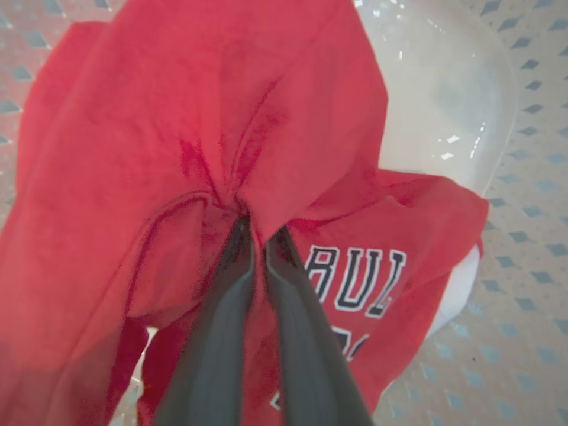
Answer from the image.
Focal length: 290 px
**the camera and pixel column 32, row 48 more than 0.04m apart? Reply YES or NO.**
YES

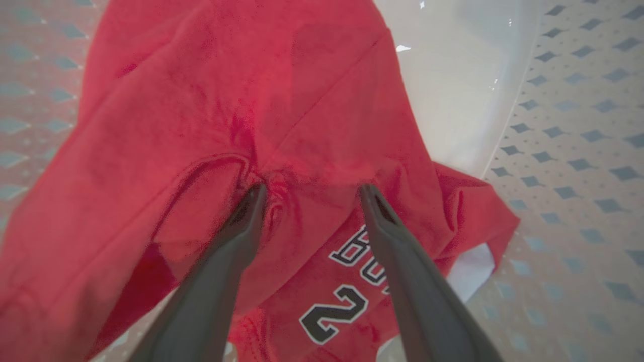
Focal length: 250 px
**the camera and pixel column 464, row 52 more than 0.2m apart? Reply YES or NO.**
NO

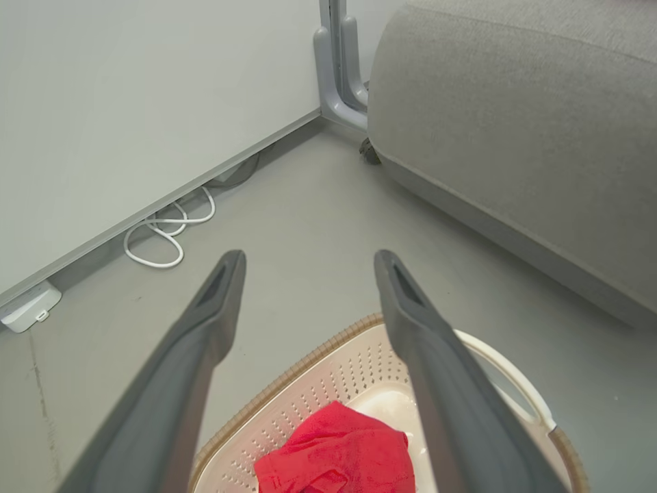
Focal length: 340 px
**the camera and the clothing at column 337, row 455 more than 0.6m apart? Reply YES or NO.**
NO

